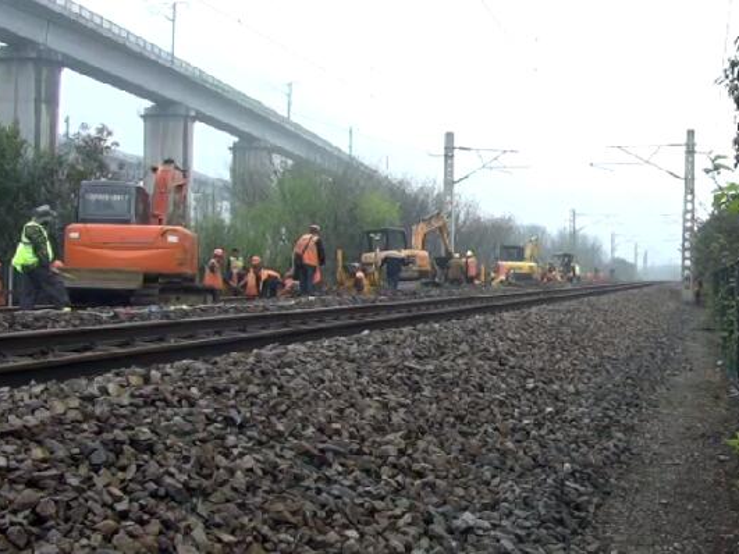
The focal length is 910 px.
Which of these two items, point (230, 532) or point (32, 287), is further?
point (32, 287)

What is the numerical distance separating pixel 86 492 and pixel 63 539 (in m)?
0.43

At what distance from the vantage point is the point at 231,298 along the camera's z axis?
23560mm

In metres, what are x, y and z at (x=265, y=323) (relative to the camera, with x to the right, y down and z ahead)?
(-1.47, 0.66, 12.85)

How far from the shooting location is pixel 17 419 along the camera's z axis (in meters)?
4.75

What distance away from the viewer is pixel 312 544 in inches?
174

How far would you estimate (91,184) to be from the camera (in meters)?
19.0

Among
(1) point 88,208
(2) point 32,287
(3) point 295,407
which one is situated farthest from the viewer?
(1) point 88,208

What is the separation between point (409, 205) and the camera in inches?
2460

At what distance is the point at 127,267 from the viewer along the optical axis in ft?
57.1

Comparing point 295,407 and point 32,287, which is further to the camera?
point 32,287

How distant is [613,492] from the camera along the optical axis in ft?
22.3

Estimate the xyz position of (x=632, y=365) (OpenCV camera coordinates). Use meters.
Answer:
(3.91, 1.32, 13.42)

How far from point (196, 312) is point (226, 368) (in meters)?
7.94

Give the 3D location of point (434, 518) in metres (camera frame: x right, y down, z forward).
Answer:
(0.38, 1.39, 5.22)

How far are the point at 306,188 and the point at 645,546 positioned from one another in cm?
4163

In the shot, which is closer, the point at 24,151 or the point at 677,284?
the point at 24,151

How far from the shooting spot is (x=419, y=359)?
909cm

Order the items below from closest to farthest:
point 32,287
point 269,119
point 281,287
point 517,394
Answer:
1. point 517,394
2. point 32,287
3. point 281,287
4. point 269,119

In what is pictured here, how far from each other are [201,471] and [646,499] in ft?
11.7

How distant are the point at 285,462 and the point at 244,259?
33.2m

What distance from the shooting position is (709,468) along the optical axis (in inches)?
300

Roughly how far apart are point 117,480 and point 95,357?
3.90 meters
